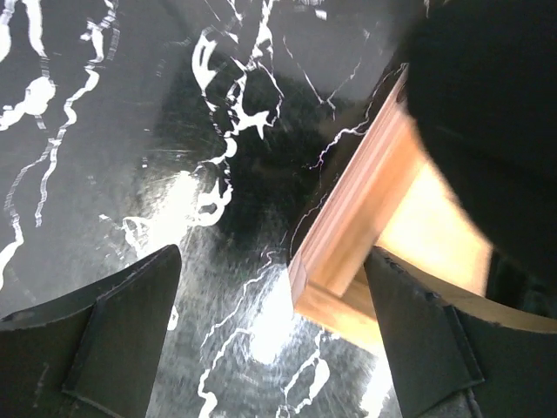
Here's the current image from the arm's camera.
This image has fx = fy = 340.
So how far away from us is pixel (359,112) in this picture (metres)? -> About 0.181 metres.
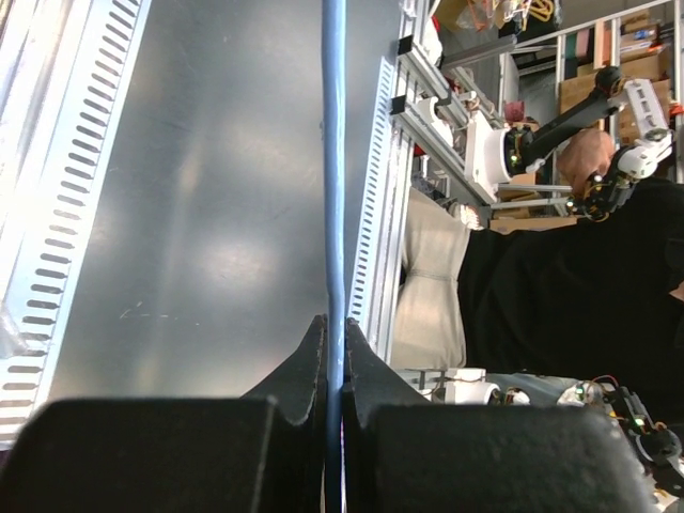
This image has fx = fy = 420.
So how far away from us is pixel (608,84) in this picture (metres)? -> About 0.738 metres.
